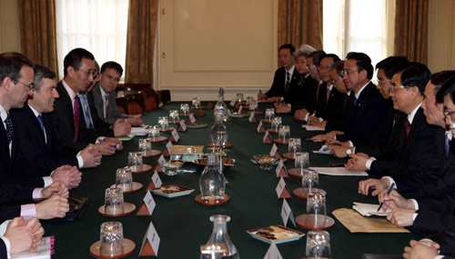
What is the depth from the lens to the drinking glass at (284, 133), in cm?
386.3
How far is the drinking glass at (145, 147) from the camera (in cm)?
334.4
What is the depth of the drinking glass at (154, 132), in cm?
396.9
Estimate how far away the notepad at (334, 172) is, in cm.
285.2
